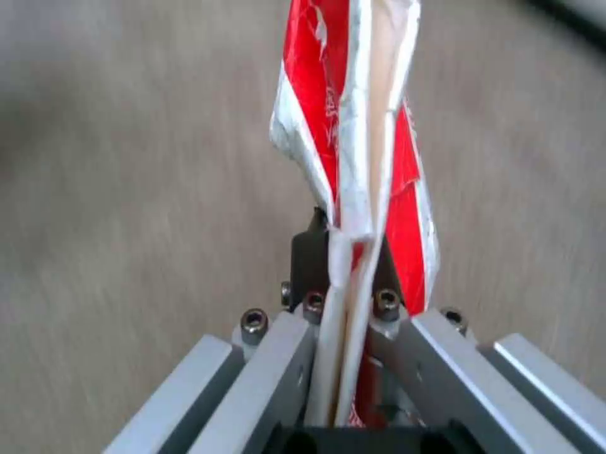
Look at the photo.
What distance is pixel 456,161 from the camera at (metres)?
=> Roughly 0.426 metres.
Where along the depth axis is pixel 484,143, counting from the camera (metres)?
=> Looks like 0.450 metres.
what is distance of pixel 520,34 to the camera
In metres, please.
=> Maybe 0.588 metres.
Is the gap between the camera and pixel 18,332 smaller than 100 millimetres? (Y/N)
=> N
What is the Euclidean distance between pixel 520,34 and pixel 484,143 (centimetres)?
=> ~27.7 centimetres
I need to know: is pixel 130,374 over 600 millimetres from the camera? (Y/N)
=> N
